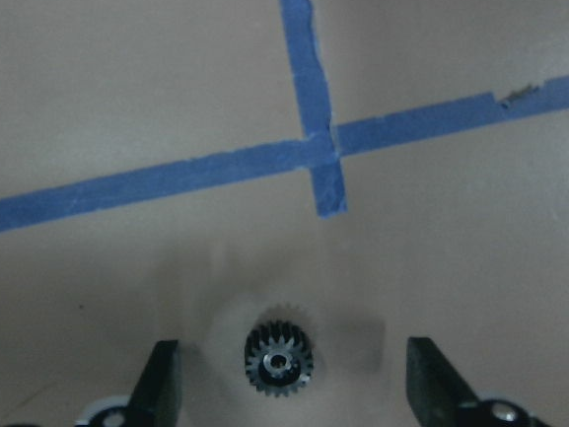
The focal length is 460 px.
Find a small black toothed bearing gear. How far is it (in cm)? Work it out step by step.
Location: (278, 355)
Endpoints: (275, 322), (281, 393)
Size in pixels = sqrt((281 - 275)^2 + (393 - 322)^2) = 71 px
True size ≈ 2.3 cm
Depth = focal length * true size / size in pixels = 460 * 2.3 / 71 = 14.9 cm
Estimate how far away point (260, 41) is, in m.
0.134
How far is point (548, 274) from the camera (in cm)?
15.4
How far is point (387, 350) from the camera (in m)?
0.156
